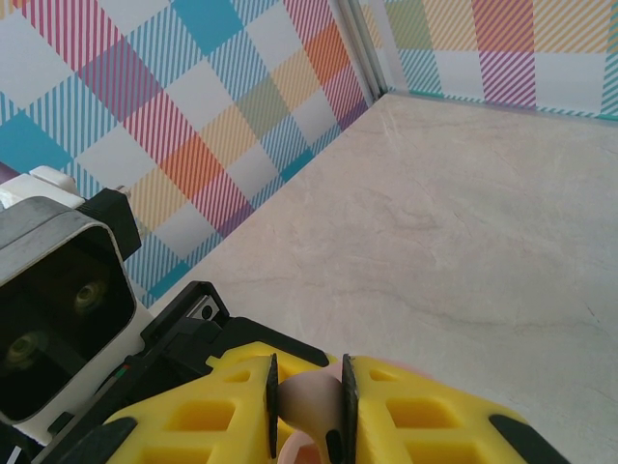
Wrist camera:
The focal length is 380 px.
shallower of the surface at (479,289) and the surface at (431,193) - the surface at (479,289)
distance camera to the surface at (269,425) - 7.9 cm
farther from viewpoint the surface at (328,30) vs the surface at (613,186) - the surface at (328,30)
